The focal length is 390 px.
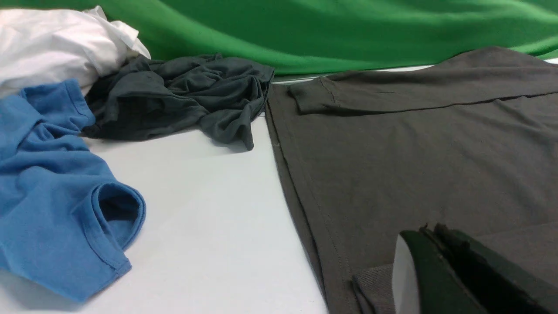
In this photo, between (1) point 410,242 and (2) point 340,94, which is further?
(2) point 340,94

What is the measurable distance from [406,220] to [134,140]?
330mm

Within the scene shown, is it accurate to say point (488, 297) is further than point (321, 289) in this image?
No

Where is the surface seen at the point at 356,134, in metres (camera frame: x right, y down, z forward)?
(0.095, -0.034, 0.492)

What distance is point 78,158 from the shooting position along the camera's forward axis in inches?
15.14

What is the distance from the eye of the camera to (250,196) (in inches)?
15.56

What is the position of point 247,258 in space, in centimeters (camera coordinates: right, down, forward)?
(-2.7, 8.1, 32.7)

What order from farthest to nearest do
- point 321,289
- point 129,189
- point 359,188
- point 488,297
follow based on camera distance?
point 359,188 → point 129,189 → point 321,289 → point 488,297

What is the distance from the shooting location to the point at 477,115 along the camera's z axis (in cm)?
52.8

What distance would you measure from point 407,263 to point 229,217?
0.279 metres

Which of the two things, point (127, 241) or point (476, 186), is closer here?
point (127, 241)

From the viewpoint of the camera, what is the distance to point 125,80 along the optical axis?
47.0 centimetres

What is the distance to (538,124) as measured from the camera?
0.503 meters

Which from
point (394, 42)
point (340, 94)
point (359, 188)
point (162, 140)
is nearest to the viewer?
point (359, 188)

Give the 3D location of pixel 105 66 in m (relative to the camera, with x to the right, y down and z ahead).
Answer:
(-0.222, -0.120, 0.500)

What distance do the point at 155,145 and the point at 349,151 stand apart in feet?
0.765

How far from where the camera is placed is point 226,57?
0.603 metres

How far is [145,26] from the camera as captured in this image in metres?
0.566

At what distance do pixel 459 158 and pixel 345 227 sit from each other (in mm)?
180

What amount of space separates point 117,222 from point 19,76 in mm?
225

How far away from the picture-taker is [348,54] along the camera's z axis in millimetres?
654

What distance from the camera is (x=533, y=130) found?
1.614 ft

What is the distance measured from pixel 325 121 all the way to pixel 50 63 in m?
0.336
